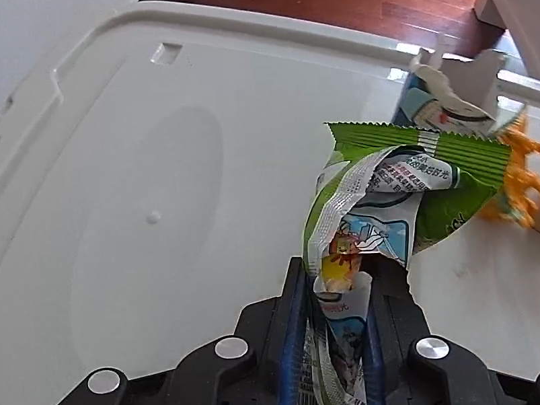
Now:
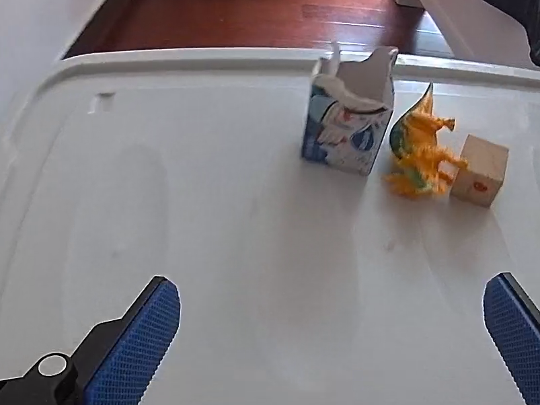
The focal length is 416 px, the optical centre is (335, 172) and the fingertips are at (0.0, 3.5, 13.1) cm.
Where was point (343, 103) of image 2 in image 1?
[441, 103]
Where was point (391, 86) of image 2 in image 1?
[494, 95]
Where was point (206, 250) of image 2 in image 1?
[254, 237]
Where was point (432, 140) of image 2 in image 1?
[522, 163]
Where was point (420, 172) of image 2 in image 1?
[508, 195]
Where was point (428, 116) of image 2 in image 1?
[523, 136]
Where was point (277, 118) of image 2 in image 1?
[351, 106]
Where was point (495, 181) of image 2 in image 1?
out of view
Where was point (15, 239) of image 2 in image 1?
[39, 181]
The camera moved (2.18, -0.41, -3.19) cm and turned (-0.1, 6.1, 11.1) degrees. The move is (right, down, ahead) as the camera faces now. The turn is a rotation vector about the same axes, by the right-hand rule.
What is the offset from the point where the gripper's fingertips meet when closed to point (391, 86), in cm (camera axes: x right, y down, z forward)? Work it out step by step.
In image 1: (494, 95)
Lens distortion: too large to triangulate
Estimated depth ≈ 25.8 cm
Right of the camera ≈ 3.5 cm
Down from the camera ≈ -5.5 cm
From the fingertips = (right, down, depth) − fingertips = (3.5, -5.5, 25.8) − (0.0, 3.5, 13.1) = (3.5, -9.0, 12.7) cm
Between the fingers? no
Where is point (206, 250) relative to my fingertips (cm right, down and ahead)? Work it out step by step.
In image 1: (254, 237)
Lens distortion: too large to triangulate
Estimated depth ≈ 24.3 cm
Right of the camera ≈ -7.9 cm
Down from the camera ≈ 4.8 cm
From the fingertips = (right, down, depth) − fingertips = (-7.9, 4.8, 24.3) − (0.0, 3.5, 13.1) = (-7.9, 1.3, 11.2) cm
Between the fingers? no
